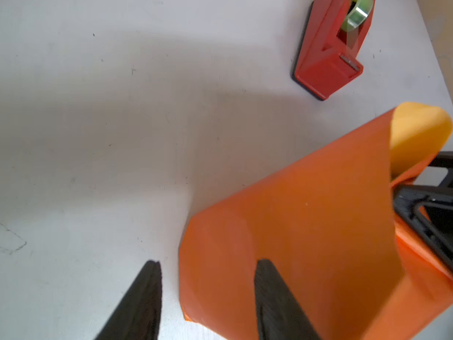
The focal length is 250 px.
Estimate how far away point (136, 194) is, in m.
0.219
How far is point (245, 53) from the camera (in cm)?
31.2
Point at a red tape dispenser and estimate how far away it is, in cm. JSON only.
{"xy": [327, 67], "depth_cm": 30.1}
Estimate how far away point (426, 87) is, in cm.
49.7
